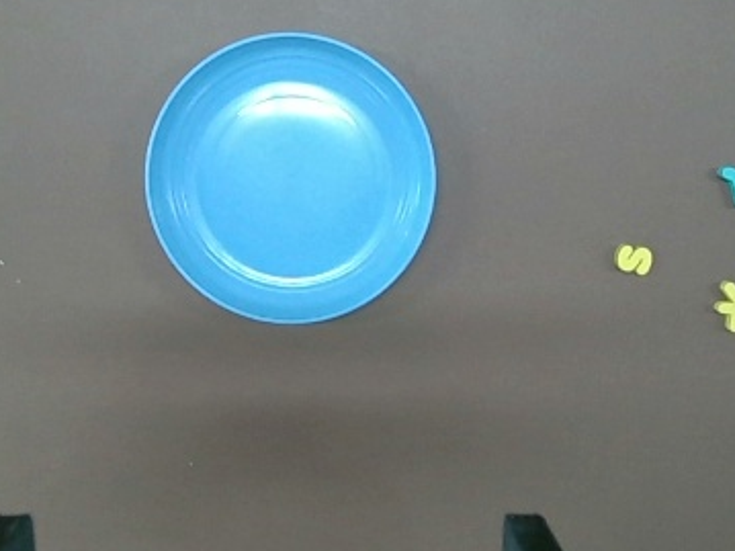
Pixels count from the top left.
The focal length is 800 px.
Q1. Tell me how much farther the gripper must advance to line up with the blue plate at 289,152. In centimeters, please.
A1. Roughly 39.8 centimetres.

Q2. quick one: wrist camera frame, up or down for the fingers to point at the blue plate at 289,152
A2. Up, as the camera sees it.

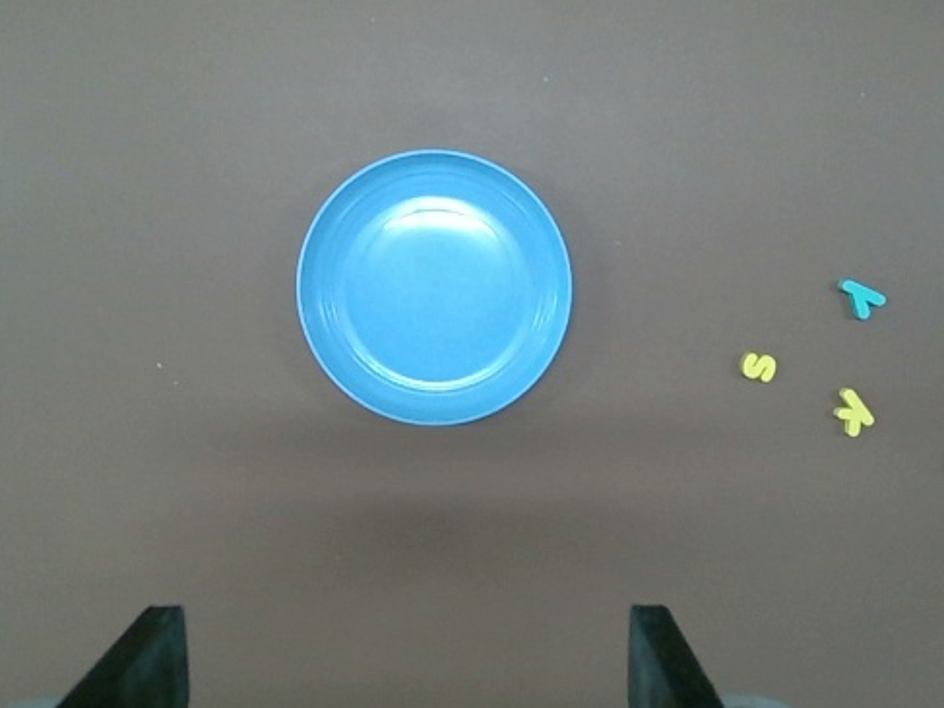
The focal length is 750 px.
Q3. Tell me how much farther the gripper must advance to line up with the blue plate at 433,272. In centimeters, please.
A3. Roughly 39.8 centimetres.

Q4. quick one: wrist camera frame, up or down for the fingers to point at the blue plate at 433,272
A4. Up, as the camera sees it.

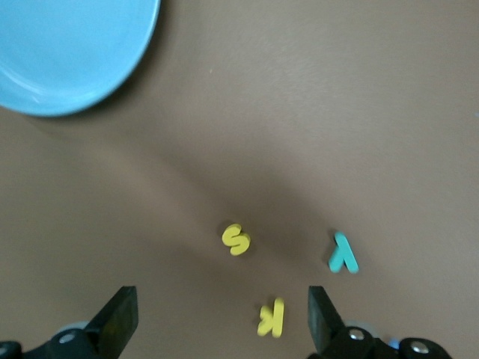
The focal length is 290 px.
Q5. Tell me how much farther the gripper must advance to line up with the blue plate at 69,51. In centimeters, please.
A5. Roughly 8.0 centimetres.

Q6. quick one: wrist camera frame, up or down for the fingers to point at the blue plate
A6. Up, as the camera sees it.

